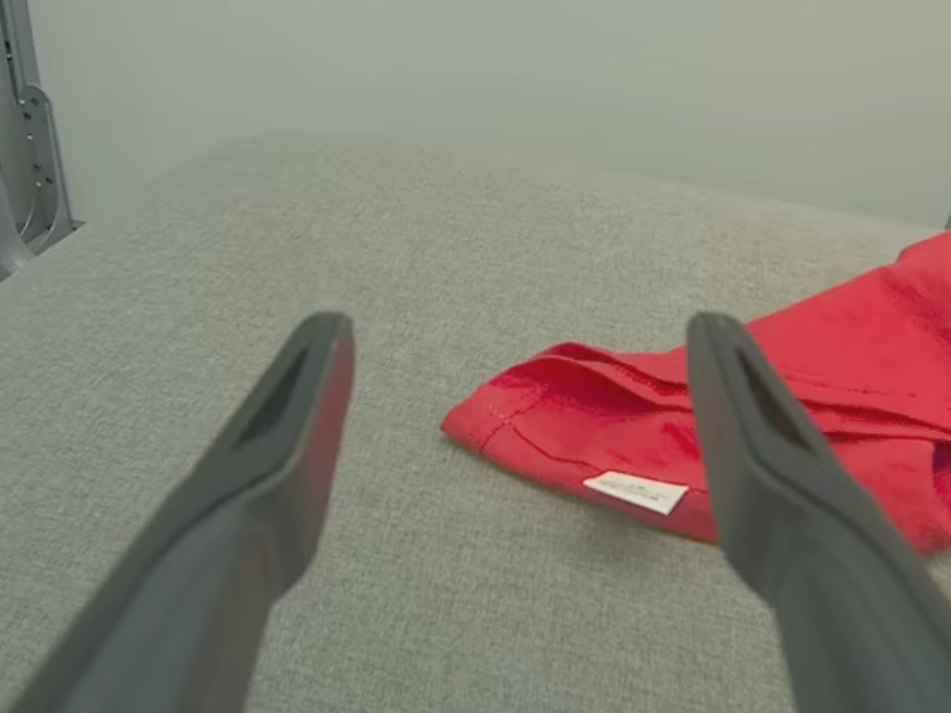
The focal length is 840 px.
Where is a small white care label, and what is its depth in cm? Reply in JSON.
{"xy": [650, 494], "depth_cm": 25.7}
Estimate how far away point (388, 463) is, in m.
0.284
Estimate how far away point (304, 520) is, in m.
0.083
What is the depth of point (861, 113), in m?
0.776
